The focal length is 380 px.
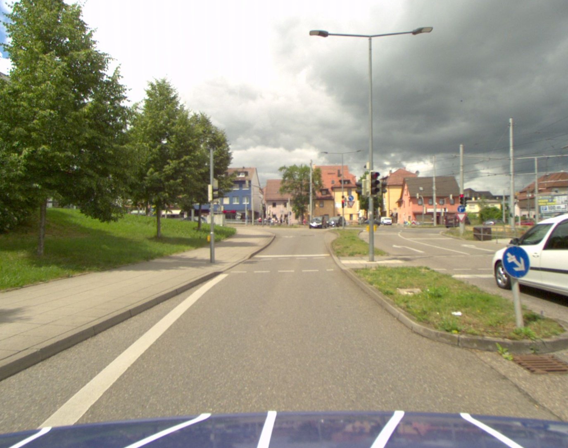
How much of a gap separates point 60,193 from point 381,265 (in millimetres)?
11464

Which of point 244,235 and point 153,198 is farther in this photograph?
point 244,235

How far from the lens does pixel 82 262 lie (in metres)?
12.1

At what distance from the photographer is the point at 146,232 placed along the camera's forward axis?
80.8 ft

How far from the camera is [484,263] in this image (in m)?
15.0

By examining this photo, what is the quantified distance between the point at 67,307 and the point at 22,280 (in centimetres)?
292

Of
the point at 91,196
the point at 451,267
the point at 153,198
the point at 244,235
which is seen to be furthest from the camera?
the point at 244,235

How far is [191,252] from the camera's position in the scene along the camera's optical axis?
1807 cm

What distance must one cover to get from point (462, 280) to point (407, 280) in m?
2.00

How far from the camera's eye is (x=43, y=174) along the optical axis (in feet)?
36.4

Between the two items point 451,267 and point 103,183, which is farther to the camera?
point 451,267

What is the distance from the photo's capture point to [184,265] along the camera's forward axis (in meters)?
13.8

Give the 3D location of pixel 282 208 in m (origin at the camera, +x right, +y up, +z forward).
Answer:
(-0.47, 2.84, 70.30)

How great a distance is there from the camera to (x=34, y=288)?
8.35m

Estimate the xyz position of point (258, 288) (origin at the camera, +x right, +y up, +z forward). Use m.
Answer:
(-0.66, -1.63, 9.52)

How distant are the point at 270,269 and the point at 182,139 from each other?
1005cm

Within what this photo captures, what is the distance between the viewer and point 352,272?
1261 cm

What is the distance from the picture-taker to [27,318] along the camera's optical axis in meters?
6.03

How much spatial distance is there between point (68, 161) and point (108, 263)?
3799 mm

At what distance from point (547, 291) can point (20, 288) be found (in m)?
10.3

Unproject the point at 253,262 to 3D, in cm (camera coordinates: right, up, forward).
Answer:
(-132, -161, 1581)

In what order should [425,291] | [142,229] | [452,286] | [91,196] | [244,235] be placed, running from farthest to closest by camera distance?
[244,235]
[142,229]
[91,196]
[452,286]
[425,291]
